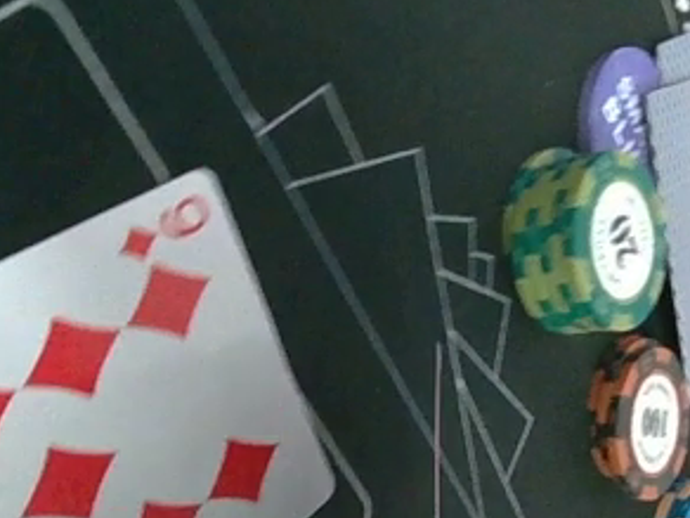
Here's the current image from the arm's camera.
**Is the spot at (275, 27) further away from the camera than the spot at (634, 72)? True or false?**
false

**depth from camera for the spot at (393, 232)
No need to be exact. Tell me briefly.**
Approximately 7 inches.

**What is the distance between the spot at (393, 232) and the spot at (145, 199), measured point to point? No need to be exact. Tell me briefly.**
roughly 2 inches

